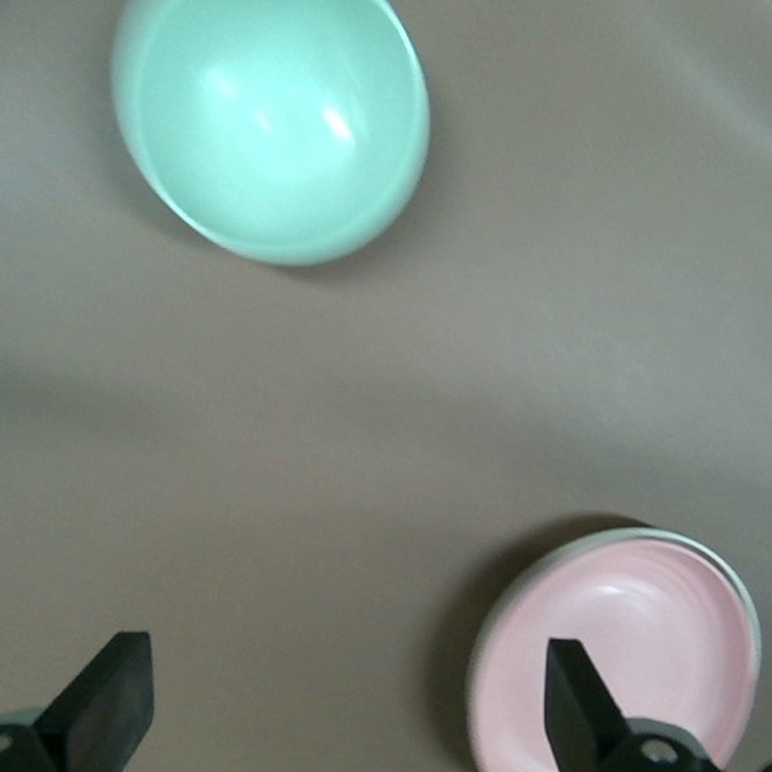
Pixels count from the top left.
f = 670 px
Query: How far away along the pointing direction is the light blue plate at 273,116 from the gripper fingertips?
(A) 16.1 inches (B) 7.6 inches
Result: B
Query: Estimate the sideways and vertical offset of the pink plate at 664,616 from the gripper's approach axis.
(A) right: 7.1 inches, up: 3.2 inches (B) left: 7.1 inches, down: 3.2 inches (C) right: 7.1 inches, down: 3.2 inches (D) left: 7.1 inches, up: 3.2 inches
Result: C
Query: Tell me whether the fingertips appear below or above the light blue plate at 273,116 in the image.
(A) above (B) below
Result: B
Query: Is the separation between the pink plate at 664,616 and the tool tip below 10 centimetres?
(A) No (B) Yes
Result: A
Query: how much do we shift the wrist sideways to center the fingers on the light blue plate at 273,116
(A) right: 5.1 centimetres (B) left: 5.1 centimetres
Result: B
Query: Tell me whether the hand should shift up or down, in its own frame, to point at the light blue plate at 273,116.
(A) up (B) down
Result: A
